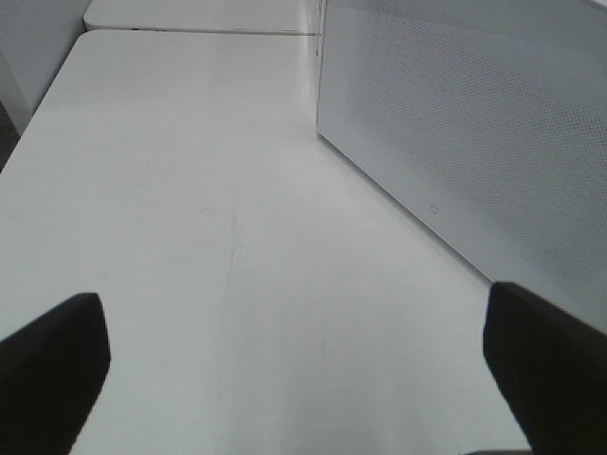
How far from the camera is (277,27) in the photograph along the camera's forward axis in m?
0.720

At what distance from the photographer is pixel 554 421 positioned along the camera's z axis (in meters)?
0.095

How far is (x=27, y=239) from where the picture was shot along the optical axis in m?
0.446

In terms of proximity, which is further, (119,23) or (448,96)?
(119,23)

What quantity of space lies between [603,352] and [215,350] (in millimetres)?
330

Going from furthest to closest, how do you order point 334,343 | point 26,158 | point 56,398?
point 26,158 > point 334,343 > point 56,398

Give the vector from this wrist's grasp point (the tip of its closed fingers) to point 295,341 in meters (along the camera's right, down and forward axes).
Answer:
(-0.005, 0.079, 0.263)

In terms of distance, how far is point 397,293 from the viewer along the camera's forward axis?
41.5 cm

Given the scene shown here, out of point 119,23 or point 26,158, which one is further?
point 119,23

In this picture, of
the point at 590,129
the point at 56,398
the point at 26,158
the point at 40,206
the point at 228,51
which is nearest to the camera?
the point at 56,398

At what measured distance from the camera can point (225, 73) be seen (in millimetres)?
635

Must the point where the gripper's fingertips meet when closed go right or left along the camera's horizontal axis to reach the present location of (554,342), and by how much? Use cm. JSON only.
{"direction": "right", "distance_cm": 5.0}

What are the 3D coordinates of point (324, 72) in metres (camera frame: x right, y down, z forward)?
(0.024, -0.139, 0.485)

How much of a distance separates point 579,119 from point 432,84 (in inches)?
4.55

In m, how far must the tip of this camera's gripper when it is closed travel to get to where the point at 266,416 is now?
0.256

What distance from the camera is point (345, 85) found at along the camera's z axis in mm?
466

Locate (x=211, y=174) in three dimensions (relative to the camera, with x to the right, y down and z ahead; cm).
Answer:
(-9.7, -3.5, 50.8)

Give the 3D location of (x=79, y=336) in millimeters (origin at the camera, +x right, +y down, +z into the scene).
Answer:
(-50, 29, 106)

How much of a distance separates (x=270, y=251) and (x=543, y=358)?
0.354m

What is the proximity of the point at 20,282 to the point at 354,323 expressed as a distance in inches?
11.55

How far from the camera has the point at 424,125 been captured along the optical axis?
0.399 metres

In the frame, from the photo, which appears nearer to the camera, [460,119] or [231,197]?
[460,119]

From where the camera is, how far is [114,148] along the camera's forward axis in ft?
1.750

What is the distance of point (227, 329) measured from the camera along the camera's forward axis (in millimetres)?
390

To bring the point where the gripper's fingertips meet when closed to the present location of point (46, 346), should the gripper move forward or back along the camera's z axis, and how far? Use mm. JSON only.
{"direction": "back", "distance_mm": 27}

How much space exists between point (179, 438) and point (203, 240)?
175 millimetres
